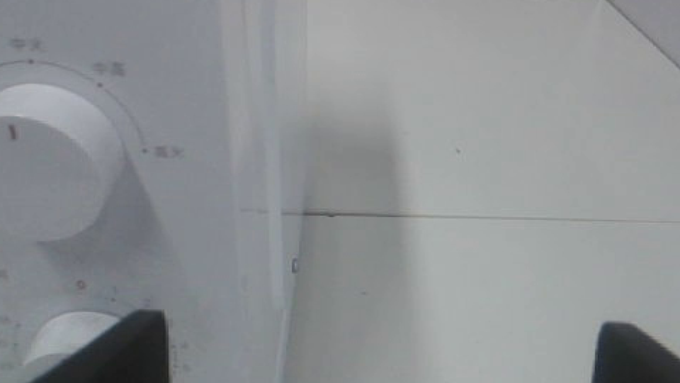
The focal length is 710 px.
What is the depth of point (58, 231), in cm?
18.5
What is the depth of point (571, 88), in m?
0.71
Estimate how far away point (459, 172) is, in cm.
55.5
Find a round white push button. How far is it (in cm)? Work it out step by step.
Location: (37, 161)
Endpoints: (0, 228), (69, 91)
Apparent size = √((69 - 0)² + (228 - 91)²) = 153 px
Real size ≈ 4.0 cm
Distance = focal length × real size / apparent size = 710 × 4.0 / 153 = 18.6 cm
